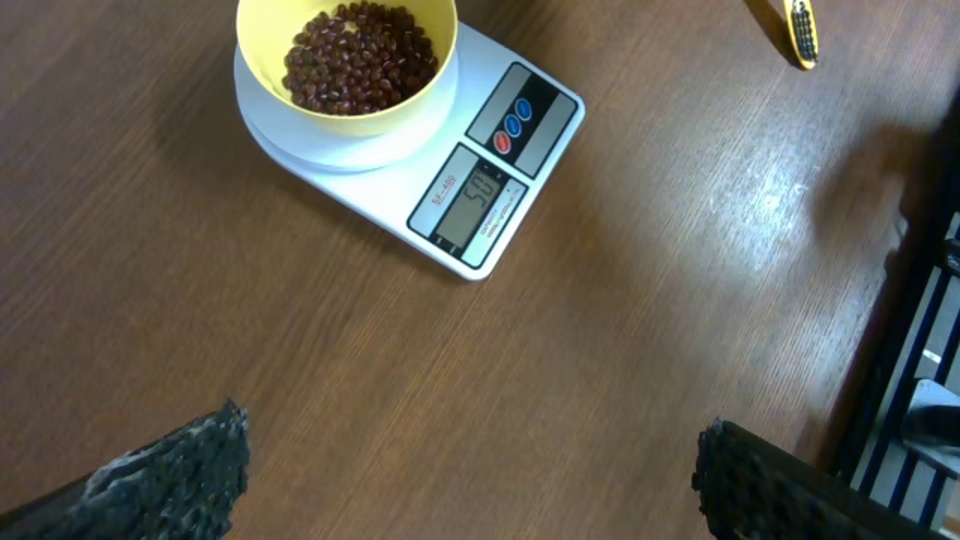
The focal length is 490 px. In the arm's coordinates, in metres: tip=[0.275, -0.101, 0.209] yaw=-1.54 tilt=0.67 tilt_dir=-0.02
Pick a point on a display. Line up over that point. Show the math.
Display: at (482, 188)
Spot straight below the gripper: (466, 398)
Gap right in the picture: about 0.009 m
Gap up in the picture: about 0.134 m
Picture right, in the arm's axes = (cos(yaw), sin(yaw)) = (cos(-1.54), sin(-1.54)) = (0.031, -1.000)
Picture up, in the arm's axes = (-sin(yaw), cos(yaw)) = (1.000, 0.031)
Move = gap right * picture right + gap up * picture up = 0.009 * (0.031, -1.000) + 0.134 * (1.000, 0.031) = (0.134, -0.005) m
Goal = tip + move = (0.275, -0.101) + (0.134, -0.005) = (0.409, -0.106) m
Distance to move = sqrt(0.134^2 + (-0.005)^2) = 0.134 m
Lined up already (within 0.02 m)? 0.134 >= 0.02, so no
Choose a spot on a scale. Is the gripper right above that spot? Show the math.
Scale: at (441, 179)
Spot straight below the gripper: (466, 398)
Gap right in the picture: about -0.018 m
Gap up in the picture: about 0.139 m
Picture right, in the arm's axes = (cos(yaw), sin(yaw)) = (cos(-1.54), sin(-1.54)) = (0.031, -1.000)
Picture up, in the arm's axes = (-sin(yaw), cos(yaw)) = (1.000, 0.031)
Move = gap right * picture right + gap up * picture up = -0.018 * (0.031, -1.000) + 0.139 * (1.000, 0.031) = (0.138, 0.022) m
Goal = tip + move = (0.275, -0.101) + (0.138, 0.022) = (0.413, -0.079) m
Distance to move = sqrt(0.138^2 + 0.022^2) = 0.140 m
Lined up (within 0.02 m)? 0.140 >= 0.02, so no
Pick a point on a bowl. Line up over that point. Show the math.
Bowl: at (267, 45)
Spot straight below the gripper: (466, 398)
Gap right in the picture: about -0.119 m
Gap up in the picture: about 0.200 m
Picture right, in the arm's axes = (cos(yaw), sin(yaw)) = (cos(-1.54), sin(-1.54)) = (0.031, -1.000)
Picture up, in the arm's axes = (-sin(yaw), cos(yaw)) = (1.000, 0.031)
Move = gap right * picture right + gap up * picture up = -0.119 * (0.031, -1.000) + 0.200 * (1.000, 0.031) = (0.196, 0.125) m
Goal = tip + move = (0.275, -0.101) + (0.196, 0.125) = (0.471, 0.024) m
Distance to move = sqrt(0.196^2 + 0.125^2) = 0.232 m
Lined up already (within 0.02 m)? 0.232 >= 0.02, so no
